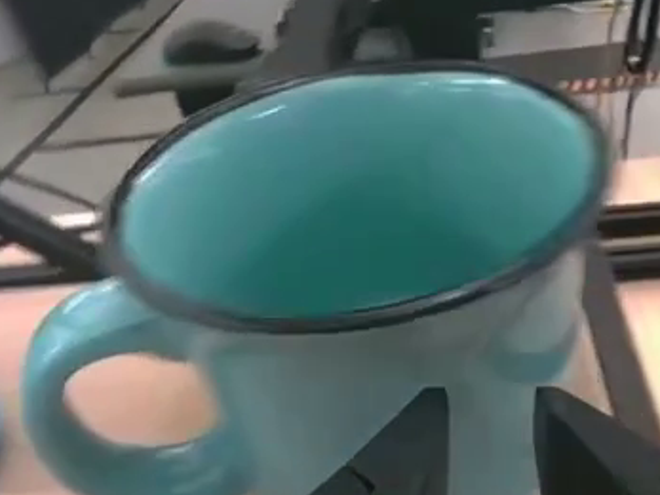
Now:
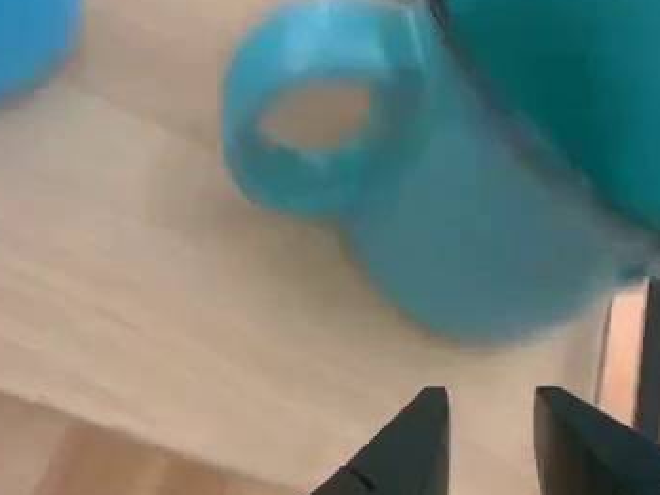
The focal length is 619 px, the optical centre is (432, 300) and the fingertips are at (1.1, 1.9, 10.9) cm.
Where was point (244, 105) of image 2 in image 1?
[38, 406]
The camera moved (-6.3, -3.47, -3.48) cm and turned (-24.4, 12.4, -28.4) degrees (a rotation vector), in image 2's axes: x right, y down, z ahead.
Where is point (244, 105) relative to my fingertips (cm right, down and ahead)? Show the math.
In image 1: (38, 406)
Lens distortion: small
Corrected for the turn = (38, 406) rotated by (24.4, -12.4, 28.4) degrees = (-166, -167)
Disparity in x = -166 - 244 = -410 px
Pixels from centre = -166 - 432 = -598 px
Depth = (focal length × move right - pixels from centre × move ahead) / disparity = (619 × (-6.3) - (-598) × (-3.48)) / (-410) = (-3899.7 - 2081.04) / (-410) = -5980.74 / (-410) = 14.6 cm
Right of the camera = (x - centre x) × depth / focal length = (244 - 432) × 14.6 / 619 = -4.4 cm
Down from the camera = (y - centre y) × depth / focal length = (105 - 300) × 14.6 / 619 = -4.6 cm
Offset = (right, down, depth) - fingertips = (-4.4, -4.6, 14.6) - (1.1, 1.9, 10.9) = (-5.5, -6.5, 3.7) cm
Between the fingers? no
